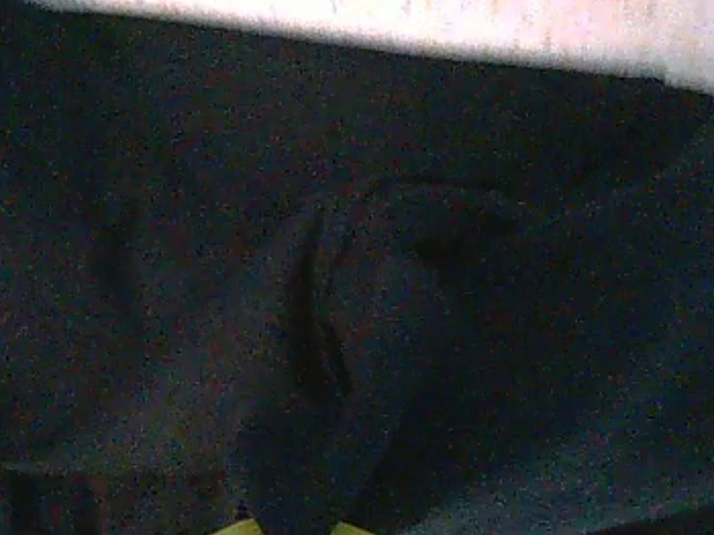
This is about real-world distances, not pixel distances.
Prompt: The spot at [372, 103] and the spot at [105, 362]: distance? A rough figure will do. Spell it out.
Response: thirteen centimetres

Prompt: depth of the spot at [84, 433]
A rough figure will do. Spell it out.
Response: twenty-five centimetres

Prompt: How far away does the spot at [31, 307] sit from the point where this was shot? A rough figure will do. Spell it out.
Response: twenty-six centimetres

